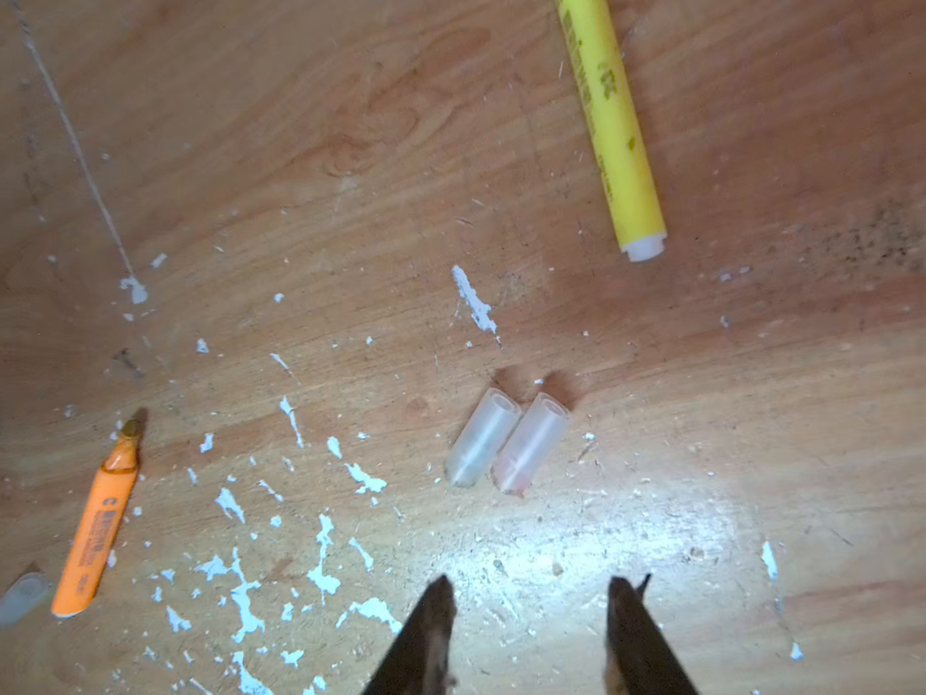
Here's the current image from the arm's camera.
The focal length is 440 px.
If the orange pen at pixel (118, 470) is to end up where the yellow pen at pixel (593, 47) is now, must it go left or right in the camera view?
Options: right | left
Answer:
right
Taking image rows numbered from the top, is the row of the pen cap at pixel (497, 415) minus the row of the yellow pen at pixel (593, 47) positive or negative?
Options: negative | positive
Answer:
positive
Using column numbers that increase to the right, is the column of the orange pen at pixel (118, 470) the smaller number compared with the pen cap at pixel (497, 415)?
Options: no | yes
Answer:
yes
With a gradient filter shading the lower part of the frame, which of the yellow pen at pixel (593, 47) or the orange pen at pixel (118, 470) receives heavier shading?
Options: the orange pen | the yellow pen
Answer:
the orange pen
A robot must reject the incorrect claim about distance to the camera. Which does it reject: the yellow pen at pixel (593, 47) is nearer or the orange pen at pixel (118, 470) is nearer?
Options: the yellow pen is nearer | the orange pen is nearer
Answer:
the orange pen is nearer
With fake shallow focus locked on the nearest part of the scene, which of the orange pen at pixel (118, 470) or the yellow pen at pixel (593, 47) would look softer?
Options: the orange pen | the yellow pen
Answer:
the orange pen
